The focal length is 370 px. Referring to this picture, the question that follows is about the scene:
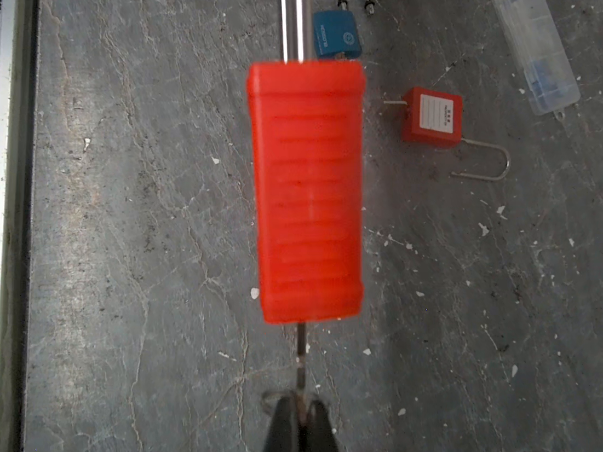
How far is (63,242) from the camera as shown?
0.839ft

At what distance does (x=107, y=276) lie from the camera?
0.852ft

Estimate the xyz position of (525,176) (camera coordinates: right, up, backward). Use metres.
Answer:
(0.205, 0.043, -0.337)

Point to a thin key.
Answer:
(300, 360)

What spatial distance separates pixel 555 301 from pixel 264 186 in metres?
0.358

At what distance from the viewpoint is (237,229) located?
28.0 cm

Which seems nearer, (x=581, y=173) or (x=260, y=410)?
(x=260, y=410)

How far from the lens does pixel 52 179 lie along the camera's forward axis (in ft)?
0.844

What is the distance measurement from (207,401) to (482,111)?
322 mm

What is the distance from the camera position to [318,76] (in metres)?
0.062

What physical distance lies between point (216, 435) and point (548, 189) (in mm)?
341

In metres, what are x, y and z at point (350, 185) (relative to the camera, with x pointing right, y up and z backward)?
(0.009, 0.007, -0.068)

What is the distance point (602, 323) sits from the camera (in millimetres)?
340

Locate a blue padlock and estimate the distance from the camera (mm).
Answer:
(338, 34), 295 mm

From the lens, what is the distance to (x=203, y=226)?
27.5 cm

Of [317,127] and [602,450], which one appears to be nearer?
[317,127]

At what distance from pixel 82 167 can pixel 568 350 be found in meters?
0.419

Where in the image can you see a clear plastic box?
(534,42)

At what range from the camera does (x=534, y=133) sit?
1.128 feet

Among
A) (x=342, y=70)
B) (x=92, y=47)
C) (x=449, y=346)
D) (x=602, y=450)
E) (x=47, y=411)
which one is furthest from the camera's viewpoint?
(x=602, y=450)
